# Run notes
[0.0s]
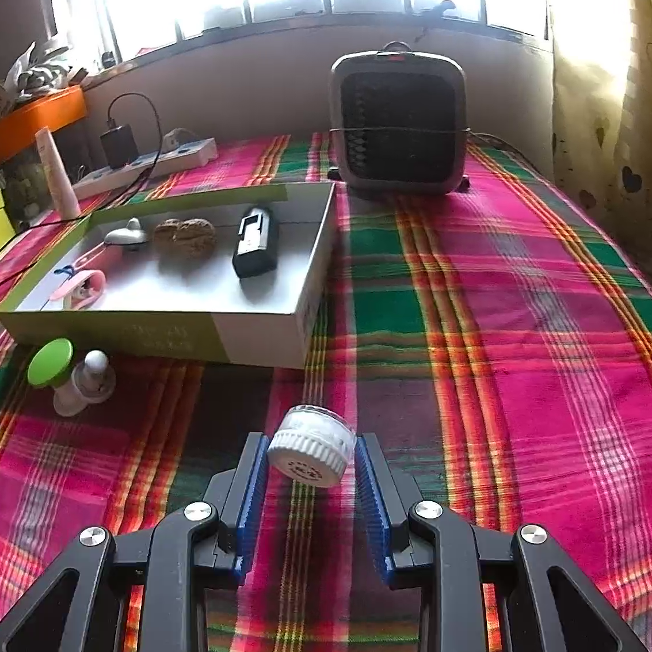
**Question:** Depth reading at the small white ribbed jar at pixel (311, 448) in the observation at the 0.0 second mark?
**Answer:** approx. 4.1 inches

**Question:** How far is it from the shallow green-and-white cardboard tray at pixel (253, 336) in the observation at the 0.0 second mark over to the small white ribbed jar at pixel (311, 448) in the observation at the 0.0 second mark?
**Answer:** approx. 2.7 inches

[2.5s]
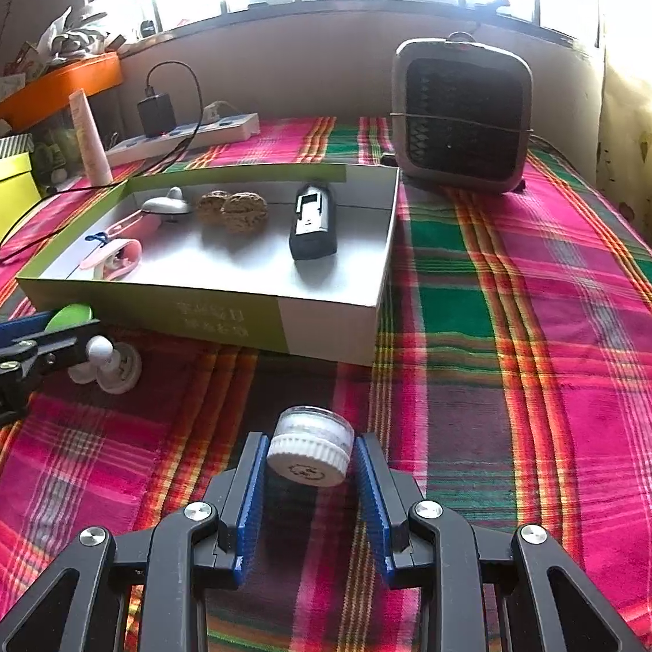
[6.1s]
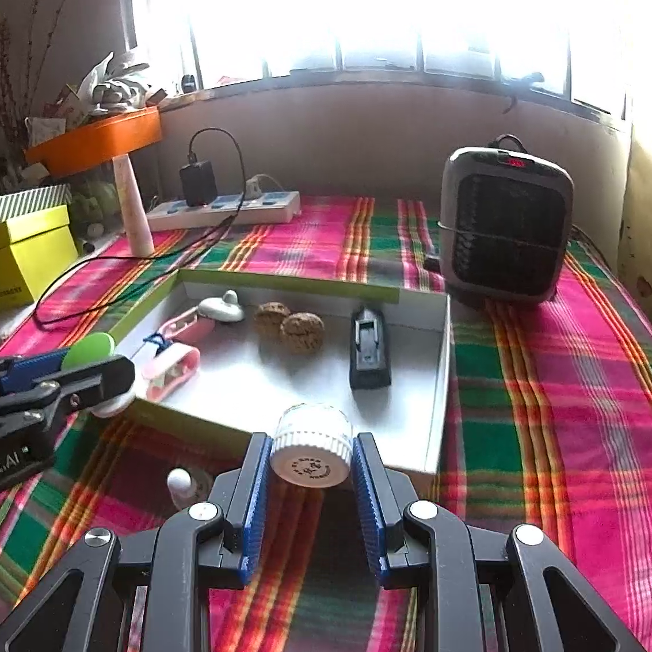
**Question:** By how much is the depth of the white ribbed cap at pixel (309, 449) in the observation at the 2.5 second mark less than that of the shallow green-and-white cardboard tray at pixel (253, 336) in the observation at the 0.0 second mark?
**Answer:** 2.0 inches

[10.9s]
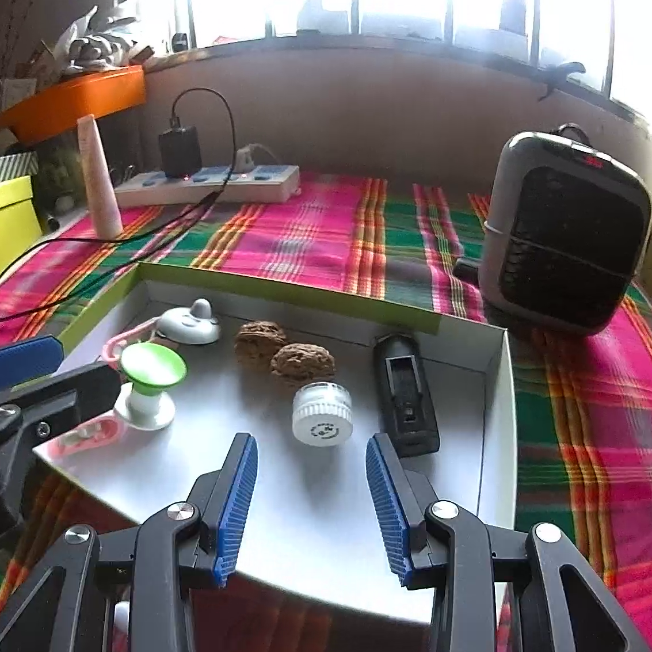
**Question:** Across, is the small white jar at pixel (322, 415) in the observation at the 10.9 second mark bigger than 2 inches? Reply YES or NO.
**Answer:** NO

